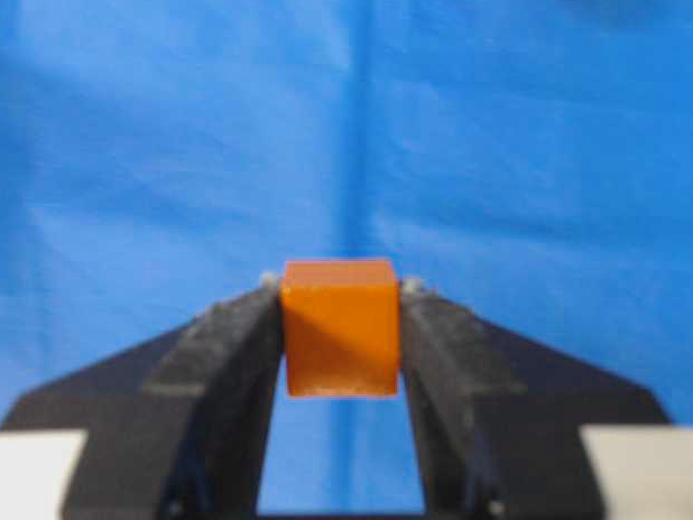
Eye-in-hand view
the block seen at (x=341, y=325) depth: 0.15 m
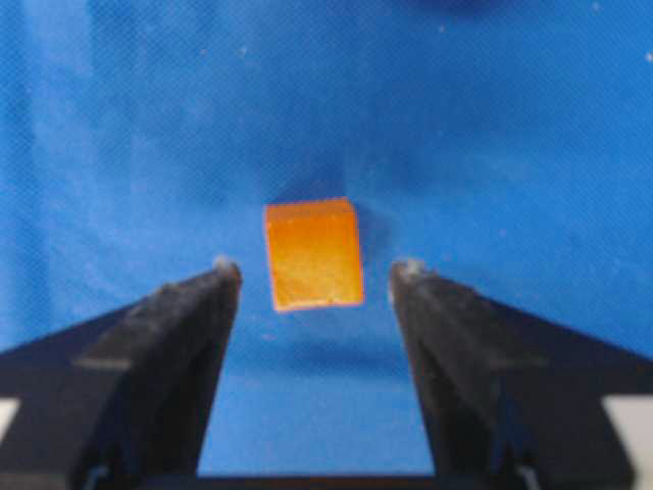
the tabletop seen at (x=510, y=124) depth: 0.20 m
